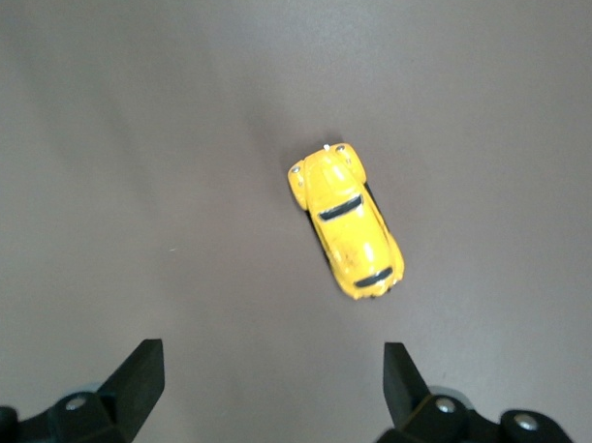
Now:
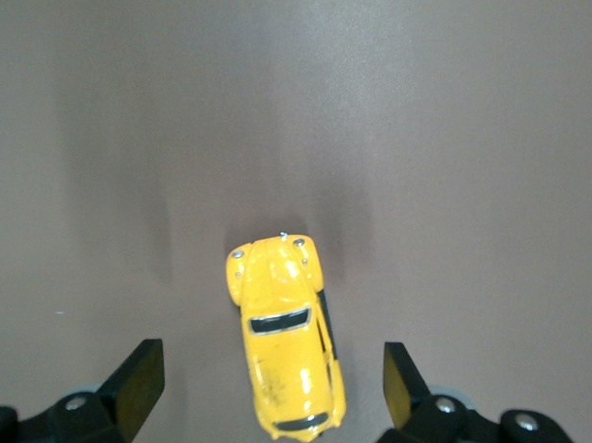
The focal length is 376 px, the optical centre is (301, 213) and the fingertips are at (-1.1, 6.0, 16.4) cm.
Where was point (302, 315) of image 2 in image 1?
[357, 201]
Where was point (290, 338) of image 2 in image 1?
[352, 218]
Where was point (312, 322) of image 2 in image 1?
[365, 204]
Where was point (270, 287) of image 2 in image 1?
[328, 187]
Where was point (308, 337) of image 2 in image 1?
[365, 214]
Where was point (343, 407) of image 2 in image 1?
[402, 263]
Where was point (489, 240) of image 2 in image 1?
[492, 110]
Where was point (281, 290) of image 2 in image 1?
[336, 187]
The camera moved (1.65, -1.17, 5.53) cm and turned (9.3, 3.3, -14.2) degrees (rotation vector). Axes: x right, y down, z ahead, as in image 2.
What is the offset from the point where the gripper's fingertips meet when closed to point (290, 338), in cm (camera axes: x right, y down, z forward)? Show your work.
In image 1: (352, 218)
Lens distortion: small
With the camera's turn undone = (352, 218) rotated by (-9.3, -3.3, 14.2) degrees = (321, 289)
Parallax in y = 289 − 338 = -49 px
Pixels from centre = 289 − 213 = 76 px
Depth = (focal length × move down − pixels from centre × move ahead) / parallax = (376 × (-1.17) − 76 × 5.53) / (-49) = (-439.92 − 420.28) / (-49) = -860.2 / (-49) = 17.6 cm
Right of the camera = (x − centre x) × depth / focal length = (290 − 301) × 17.6 / 376 = -0.5 cm
Down from the camera = (y − centre y) × depth / focal length = (338 − 213) × 17.6 / 376 = 5.9 cm
Offset = (right, down, depth) − fingertips = (-0.5, 5.9, 17.6) − (-1.1, 6.0, 16.4) = (0.6, -0.1, 1.2) cm
Between the fingers? maybe
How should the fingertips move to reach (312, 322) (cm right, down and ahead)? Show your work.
In image 1: (365, 204)
Lens distortion: small
With the camera's turn undone = (365, 204) rotated by (-9.3, -3.3, 14.2) degrees = (336, 278)
Parallax in y = 278 − 322 = -44 px
Pixels from centre = 278 − 213 = 65 px
Depth = (focal length × move down − pixels from centre × move ahead) / parallax = (376 × (-1.17) − 65 × 5.53) / (-44) = (-439.92 − 359.45) / (-44) = -799.37 / (-44) = 18.2 cm
Right of the camera = (x − centre x) × depth / focal length = (312 − 301) × 18.2 / 376 = 0.5 cm
Down from the camera = (y − centre y) × depth / focal length = (322 − 213) × 18.2 / 376 = 5.3 cm
Offset = (right, down, depth) − fingertips = (0.5, 5.3, 18.2) − (-1.1, 6.0, 16.4) = (1.6, -0.7, 1.8) cm
Between the fingers? no
